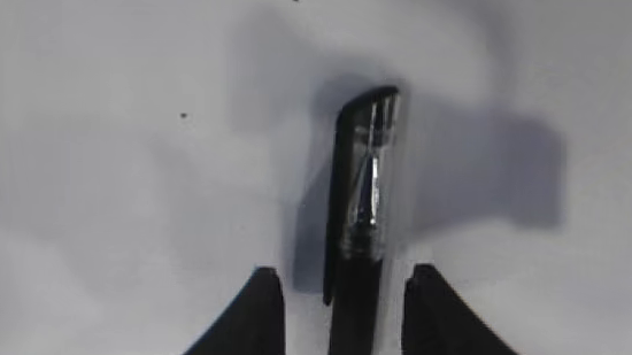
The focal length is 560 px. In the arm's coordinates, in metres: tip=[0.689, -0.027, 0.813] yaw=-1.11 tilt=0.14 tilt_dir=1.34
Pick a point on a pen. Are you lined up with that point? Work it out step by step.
Pen: pixel (361, 221)
Where the gripper would land: (340, 273)
Offset right in the image ≈ 0.004 m
Offset up in the image ≈ 0.011 m
Image right, in the arm's axes = (cos(yaw), sin(yaw)) = (cos(-1.11), sin(-1.11)) = (0.445, -0.896)
Image up, in the arm's axes = (-sin(yaw), cos(yaw)) = (0.896, 0.445)
Move = offset right × image right + offset up × image up = 0.004 × (0.445, -0.896) + 0.011 × (0.896, 0.445) = (0.012, 0.001) m
Target = tip + move = (0.689, -0.027) + (0.012, 0.001) = (0.701, -0.026) m
Distance to move = √(0.012² + 0.001²) = 0.012 m
Lined up (within 0.02 m)? 0.012 < 0.02, so yes
